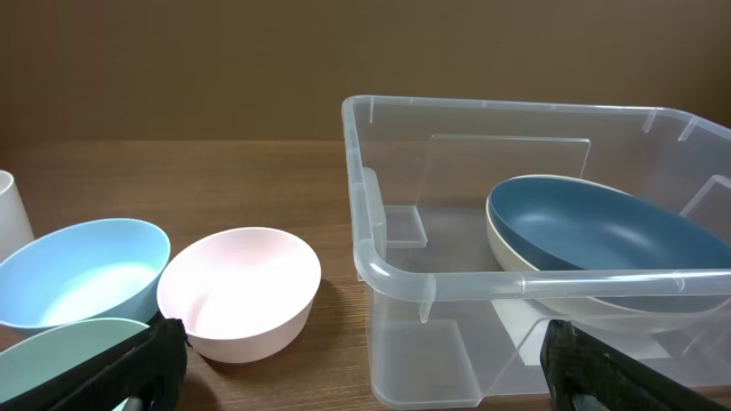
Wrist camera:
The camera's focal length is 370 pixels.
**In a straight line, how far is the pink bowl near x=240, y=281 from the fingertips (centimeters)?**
26.2

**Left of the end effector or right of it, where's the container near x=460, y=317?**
right

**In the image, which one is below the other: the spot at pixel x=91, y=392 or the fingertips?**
the spot at pixel x=91, y=392

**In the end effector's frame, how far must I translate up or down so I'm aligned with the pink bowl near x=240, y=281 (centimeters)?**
down by 13.3

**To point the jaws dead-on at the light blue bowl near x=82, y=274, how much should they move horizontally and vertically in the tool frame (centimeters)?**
left by 25.2 and down by 12.6

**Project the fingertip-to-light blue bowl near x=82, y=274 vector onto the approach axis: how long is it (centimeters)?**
19.5

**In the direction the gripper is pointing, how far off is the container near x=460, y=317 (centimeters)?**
7.3

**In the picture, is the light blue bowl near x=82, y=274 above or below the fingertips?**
above

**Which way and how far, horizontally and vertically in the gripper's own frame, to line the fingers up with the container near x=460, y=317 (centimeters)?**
right by 4.9 and down by 6.1

